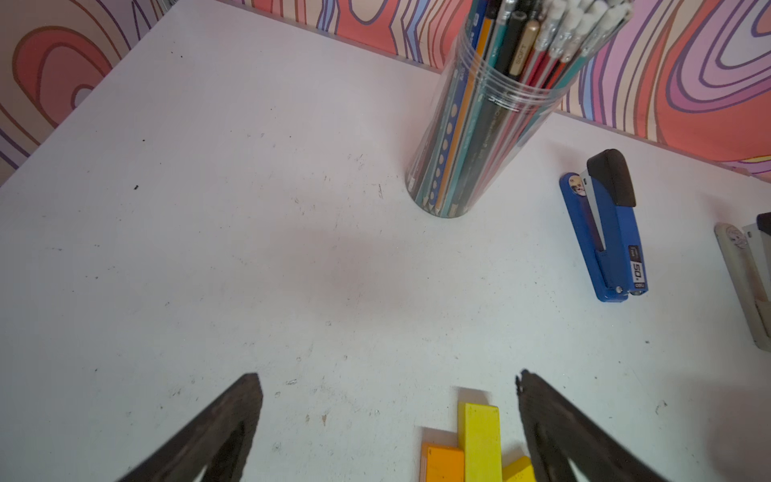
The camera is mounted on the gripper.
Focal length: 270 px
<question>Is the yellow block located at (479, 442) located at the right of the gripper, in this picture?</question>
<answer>yes</answer>
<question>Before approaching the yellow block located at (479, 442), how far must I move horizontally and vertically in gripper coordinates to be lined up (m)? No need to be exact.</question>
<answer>0.07 m to the right; 0.13 m down</answer>
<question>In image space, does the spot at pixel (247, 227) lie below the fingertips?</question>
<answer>no</answer>
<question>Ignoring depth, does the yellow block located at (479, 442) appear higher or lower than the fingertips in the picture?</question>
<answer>lower</answer>
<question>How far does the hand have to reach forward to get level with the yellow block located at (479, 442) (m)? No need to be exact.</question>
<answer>0.05 m</answer>
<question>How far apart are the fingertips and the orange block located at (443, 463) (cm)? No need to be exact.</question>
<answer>14 cm</answer>
